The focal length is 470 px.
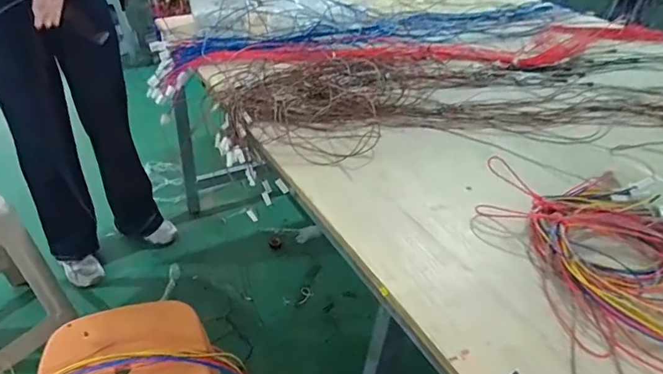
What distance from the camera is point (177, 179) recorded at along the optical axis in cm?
184.7

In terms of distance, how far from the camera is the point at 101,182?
55.11 inches

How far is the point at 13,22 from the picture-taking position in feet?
3.445

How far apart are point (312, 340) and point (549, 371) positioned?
96.2cm

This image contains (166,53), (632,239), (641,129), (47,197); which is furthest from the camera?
(47,197)

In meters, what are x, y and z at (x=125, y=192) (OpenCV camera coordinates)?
(-0.673, 0.018, 1.470)

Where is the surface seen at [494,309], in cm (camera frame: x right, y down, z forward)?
(18.2, 14.0, 55.5)

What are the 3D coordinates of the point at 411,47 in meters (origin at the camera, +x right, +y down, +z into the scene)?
(0.183, -0.327, 1.176)

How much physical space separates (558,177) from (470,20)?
0.786 m

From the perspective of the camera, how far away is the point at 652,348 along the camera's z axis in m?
0.534

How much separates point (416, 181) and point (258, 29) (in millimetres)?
657

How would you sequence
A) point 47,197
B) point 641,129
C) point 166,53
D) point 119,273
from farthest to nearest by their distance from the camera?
point 119,273 → point 47,197 → point 166,53 → point 641,129

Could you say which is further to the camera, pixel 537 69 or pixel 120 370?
pixel 537 69

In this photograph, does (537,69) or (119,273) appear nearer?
(537,69)

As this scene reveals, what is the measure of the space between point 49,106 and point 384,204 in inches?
39.31

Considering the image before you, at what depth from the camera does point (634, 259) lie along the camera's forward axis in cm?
65.2

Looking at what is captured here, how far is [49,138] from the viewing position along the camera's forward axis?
123.9cm

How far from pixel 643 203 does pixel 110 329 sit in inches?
34.00

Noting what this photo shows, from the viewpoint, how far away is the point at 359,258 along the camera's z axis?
61.0 cm

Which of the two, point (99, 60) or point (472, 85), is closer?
point (472, 85)

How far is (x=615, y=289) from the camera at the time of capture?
587mm

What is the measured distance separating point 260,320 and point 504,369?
97.0cm

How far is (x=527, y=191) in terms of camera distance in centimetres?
70.0
